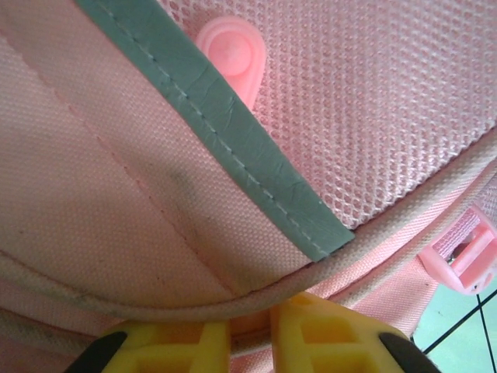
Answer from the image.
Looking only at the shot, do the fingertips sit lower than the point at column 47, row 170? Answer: Yes
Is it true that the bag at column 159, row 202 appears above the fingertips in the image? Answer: Yes
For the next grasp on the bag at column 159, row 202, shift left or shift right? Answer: Left
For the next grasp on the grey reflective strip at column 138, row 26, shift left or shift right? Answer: Left
